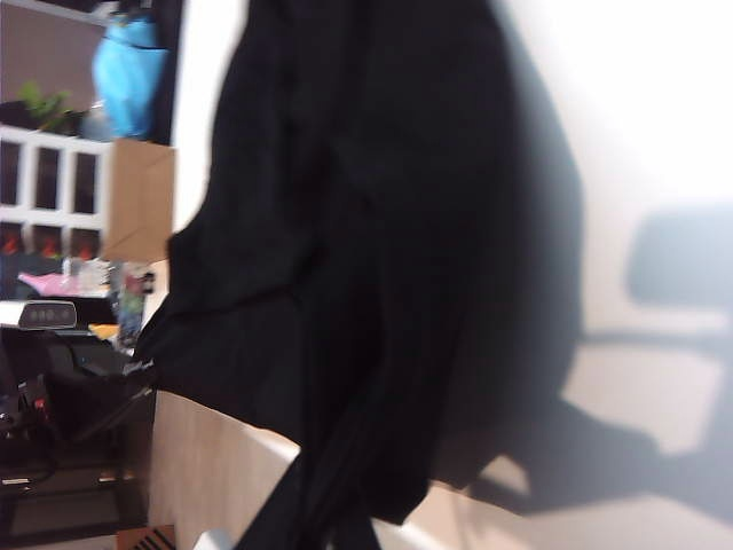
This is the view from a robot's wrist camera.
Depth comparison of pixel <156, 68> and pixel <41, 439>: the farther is pixel <156, 68>.
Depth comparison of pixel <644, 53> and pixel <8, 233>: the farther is pixel <8, 233>.
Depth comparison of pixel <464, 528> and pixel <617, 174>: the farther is pixel <464, 528>.
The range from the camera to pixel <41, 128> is 82.7 cm.
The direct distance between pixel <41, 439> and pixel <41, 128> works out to 61.0 cm.
